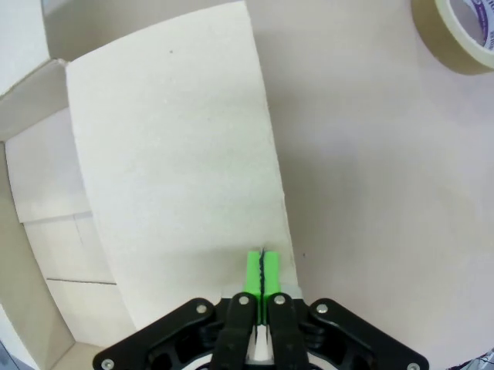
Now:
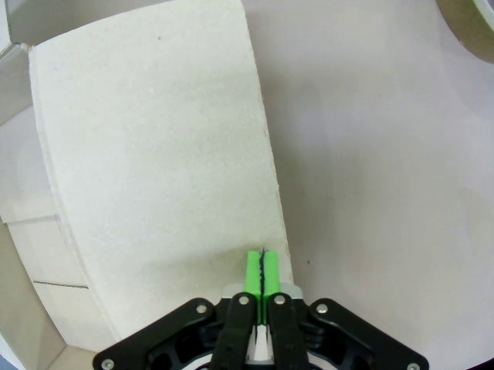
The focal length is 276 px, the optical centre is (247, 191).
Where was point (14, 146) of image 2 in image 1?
[34, 150]
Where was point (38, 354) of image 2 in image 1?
[47, 349]
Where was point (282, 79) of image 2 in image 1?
[278, 95]
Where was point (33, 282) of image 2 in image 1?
[46, 279]
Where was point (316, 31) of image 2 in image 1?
[308, 54]
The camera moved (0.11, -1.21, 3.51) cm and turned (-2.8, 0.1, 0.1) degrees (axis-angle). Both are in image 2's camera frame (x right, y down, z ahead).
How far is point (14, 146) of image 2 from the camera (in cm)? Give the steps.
In image 1: (34, 150)
Lens distortion: too large to triangulate
Estimated depth: about 23.8 cm
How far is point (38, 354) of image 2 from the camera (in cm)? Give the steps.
In image 1: (47, 349)
Lens distortion: too large to triangulate
Estimated depth: about 26.3 cm
